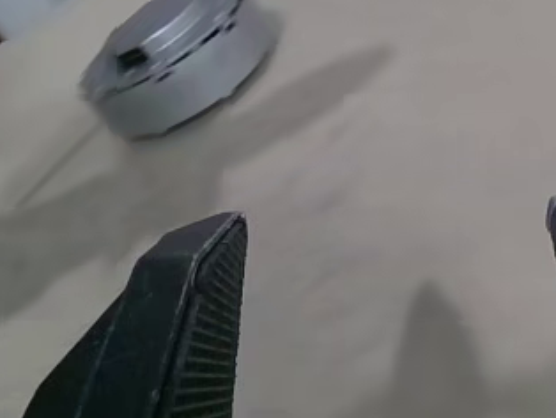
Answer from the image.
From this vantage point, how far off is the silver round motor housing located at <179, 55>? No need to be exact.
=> 12 inches.
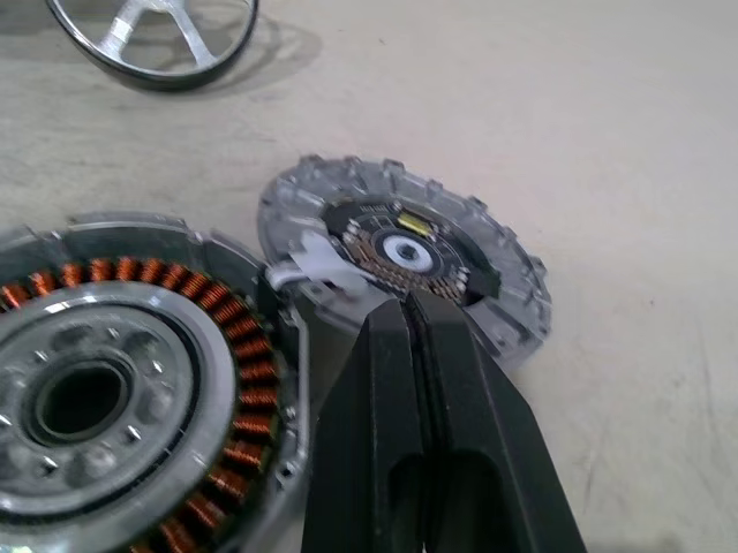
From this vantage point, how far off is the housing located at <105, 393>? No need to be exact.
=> 4 inches.
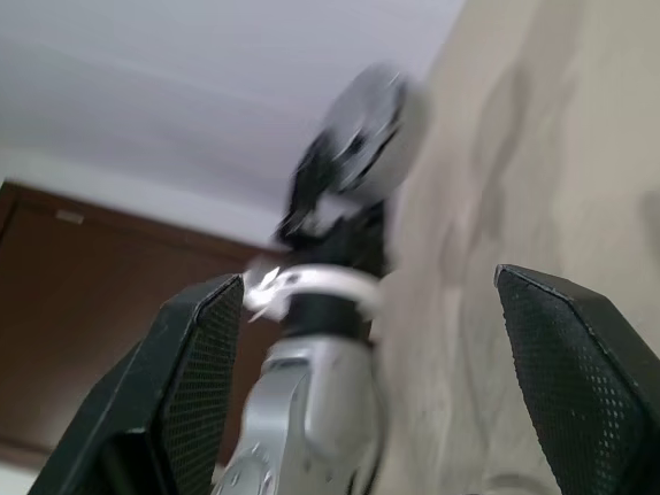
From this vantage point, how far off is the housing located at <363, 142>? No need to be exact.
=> 10 inches.
